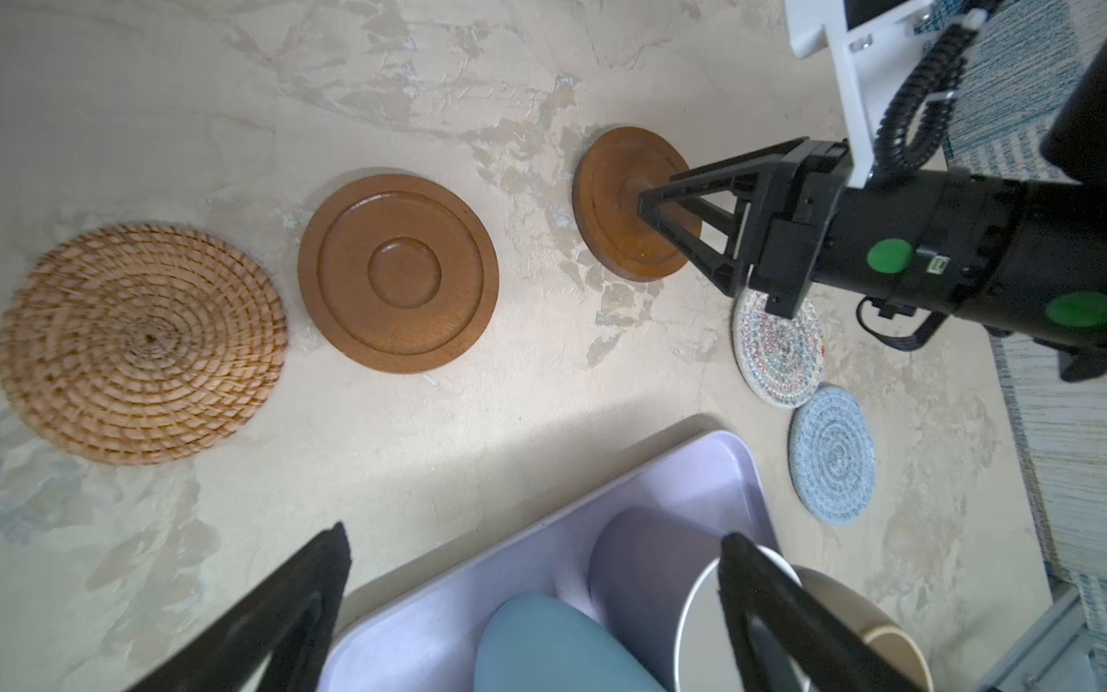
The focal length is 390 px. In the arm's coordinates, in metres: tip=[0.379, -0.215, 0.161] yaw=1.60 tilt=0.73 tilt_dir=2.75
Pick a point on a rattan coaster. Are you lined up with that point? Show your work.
Rattan coaster: at (144, 337)
Spot straight below the gripper: (443, 474)
Error right in the image: about -0.142 m
Error up in the image: about 0.066 m
Image right, in the arm's axes = (cos(yaw), sin(yaw)) = (cos(1.60), sin(1.60)) = (-0.029, 1.000)
Image up, in the arm's axes = (-sin(yaw), cos(yaw)) = (-1.000, -0.029)
Move = error right * image right + error up * image up = -0.142 * (-0.029, 1.000) + 0.066 * (-1.000, -0.029) = (-0.062, -0.144) m
Goal = tip + move = (0.379, -0.215) + (-0.062, -0.144) = (0.317, -0.359) m
Length of the move = sqrt((-0.062)^2 + (-0.144)^2) = 0.157 m
Lined up (within 0.02 m)? 0.157 >= 0.02, so no
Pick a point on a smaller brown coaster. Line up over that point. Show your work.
Smaller brown coaster: at (398, 253)
Spot straight below the gripper: (443, 474)
Error right in the image: about -0.032 m
Error up in the image: about 0.118 m
Image right, in the arm's axes = (cos(yaw), sin(yaw)) = (cos(1.60), sin(1.60)) = (-0.029, 1.000)
Image up, in the arm's axes = (-sin(yaw), cos(yaw)) = (-1.000, -0.029)
Move = error right * image right + error up * image up = -0.032 * (-0.029, 1.000) + 0.118 * (-1.000, -0.029) = (-0.117, -0.035) m
Goal = tip + move = (0.379, -0.215) + (-0.117, -0.035) = (0.262, -0.250) m
Length of the move = sqrt((-0.117)^2 + (-0.035)^2) = 0.122 m
Lined up to begin with (within 0.02 m)? 0.122 >= 0.02, so no
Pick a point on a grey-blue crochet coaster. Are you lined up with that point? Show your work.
Grey-blue crochet coaster: at (832, 459)
Spot straight below the gripper: (443, 474)
Error right in the image: about 0.331 m
Error up in the image: about -0.008 m, after correcting for the viewing angle (in raw pixels, the point is above the landing spot)
Image right, in the arm's axes = (cos(yaw), sin(yaw)) = (cos(1.60), sin(1.60)) = (-0.029, 1.000)
Image up, in the arm's axes = (-sin(yaw), cos(yaw)) = (-1.000, -0.029)
Move = error right * image right + error up * image up = 0.331 * (-0.029, 1.000) + (-0.008) * (-1.000, -0.029) = (-0.002, 0.331) m
Goal = tip + move = (0.379, -0.215) + (-0.002, 0.331) = (0.377, 0.116) m
Length of the move = sqrt((-0.002)^2 + 0.331^2) = 0.331 m
Lined up (within 0.02 m)? 0.331 >= 0.02, so no
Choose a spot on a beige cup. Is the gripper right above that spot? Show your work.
Beige cup: at (862, 618)
Spot straight below the gripper: (443, 474)
Error right in the image: about 0.218 m
Error up in the image: about -0.072 m
Image right, in the arm's axes = (cos(yaw), sin(yaw)) = (cos(1.60), sin(1.60)) = (-0.029, 1.000)
Image up, in the arm's axes = (-sin(yaw), cos(yaw)) = (-1.000, -0.029)
Move = error right * image right + error up * image up = 0.218 * (-0.029, 1.000) + (-0.072) * (-1.000, -0.029) = (0.066, 0.220) m
Goal = tip + move = (0.379, -0.215) + (0.066, 0.220) = (0.445, 0.005) m
Length of the move = sqrt(0.066^2 + 0.220^2) = 0.230 m
Lined up (within 0.02 m)? 0.230 >= 0.02, so no
